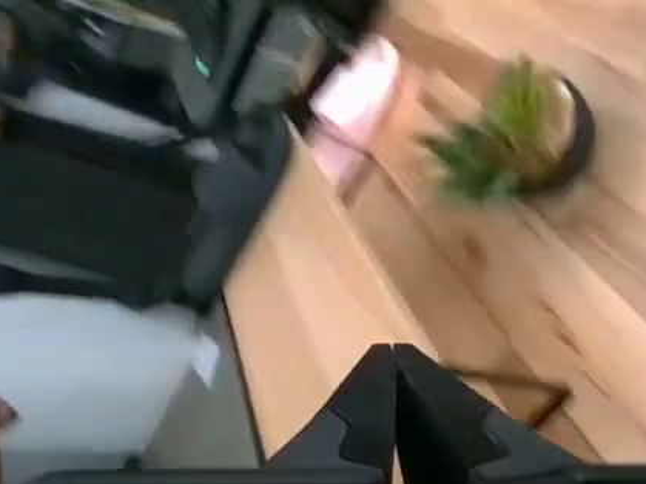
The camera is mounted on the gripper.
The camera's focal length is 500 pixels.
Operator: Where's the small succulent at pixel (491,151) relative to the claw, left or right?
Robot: My answer: right.
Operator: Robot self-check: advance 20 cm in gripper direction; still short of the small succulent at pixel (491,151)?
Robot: Yes.
